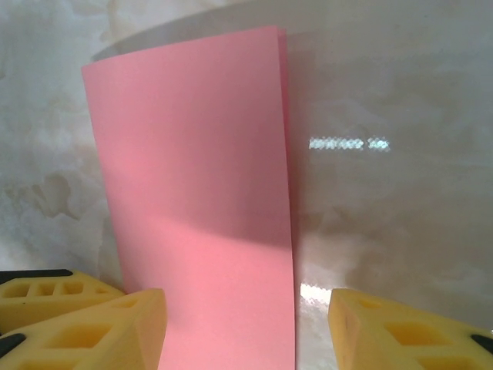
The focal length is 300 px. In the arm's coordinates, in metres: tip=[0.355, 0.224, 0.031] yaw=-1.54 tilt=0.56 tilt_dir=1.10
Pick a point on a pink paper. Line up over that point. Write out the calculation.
Pink paper: pixel (189, 116)
Where the gripper would land: (277, 272)
Error right in the picture: about -0.034 m
Error up in the picture: about 0.058 m
Picture right, in the arm's axes = (cos(yaw), sin(yaw)) = (cos(-1.54), sin(-1.54)) = (0.031, -1.000)
Picture up, in the arm's axes = (-sin(yaw), cos(yaw)) = (1.000, 0.031)
Move = error right * picture right + error up * picture up = -0.034 * (0.031, -1.000) + 0.058 * (1.000, 0.031) = (0.057, 0.036) m
Target = tip + move = (0.355, 0.224) + (0.057, 0.036) = (0.412, 0.260) m
Distance to move = sqrt(0.057^2 + 0.036^2) = 0.067 m
Lined up before moving (within 0.02 m)? 0.067 >= 0.02, so no
